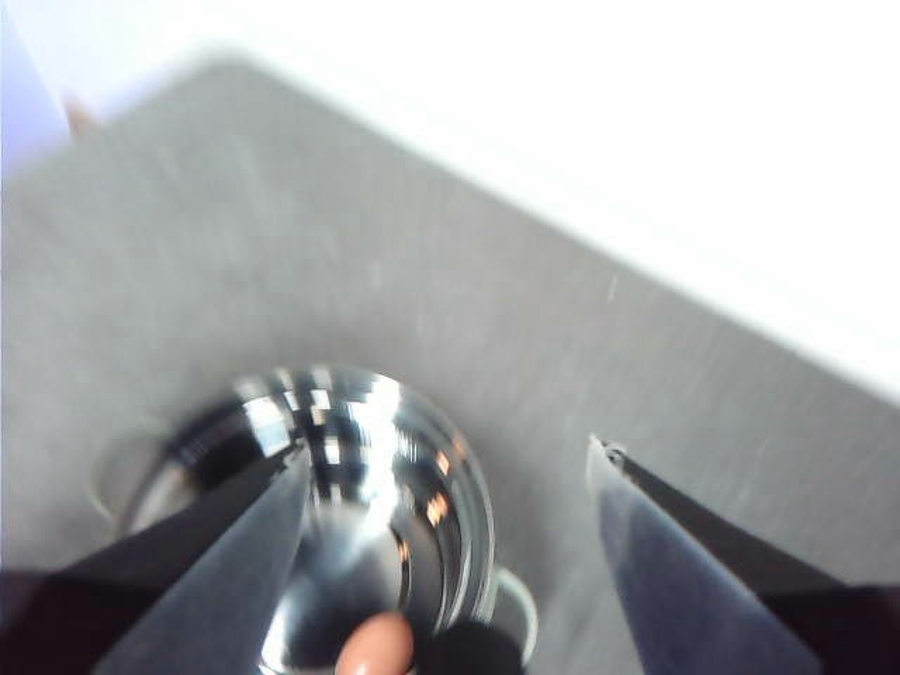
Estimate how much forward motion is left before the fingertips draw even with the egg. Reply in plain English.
The axial distance from the jaws to the egg is 179 mm.

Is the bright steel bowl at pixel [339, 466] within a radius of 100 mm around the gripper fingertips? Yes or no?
no

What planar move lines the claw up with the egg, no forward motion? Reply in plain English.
For a straight-on approach to the egg, shift the end effector 51 mm left and 245 mm down.

